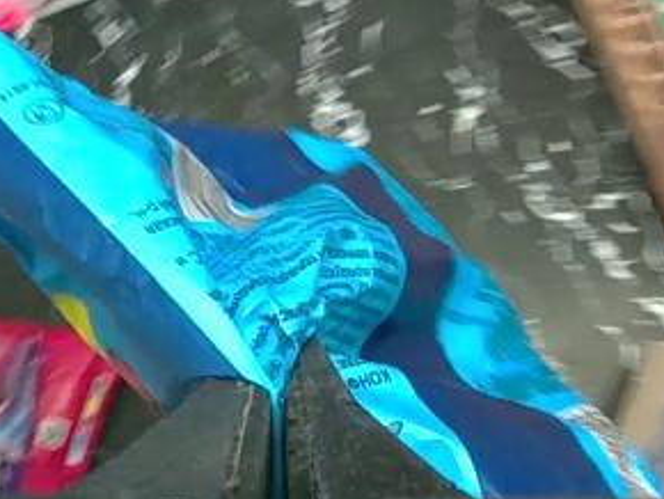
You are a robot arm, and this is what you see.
- sensor-to-pixel 369,360 distance: 0.158 meters
- depth at pixel 637,488: 0.168 meters
- spatial distance pixel 527,108 to pixel 262,67: 0.188 meters
- viewer distance to pixel 323,10: 0.651 meters
- camera range to pixel 514,431: 0.163 meters
- farther from lens, pixel 262,67 or pixel 1,440: pixel 262,67
- pixel 527,108 depth (from camera): 0.617 meters
